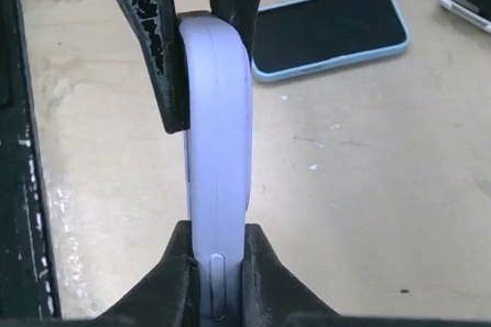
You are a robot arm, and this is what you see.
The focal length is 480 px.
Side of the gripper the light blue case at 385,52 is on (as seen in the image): right
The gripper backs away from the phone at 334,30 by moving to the left.
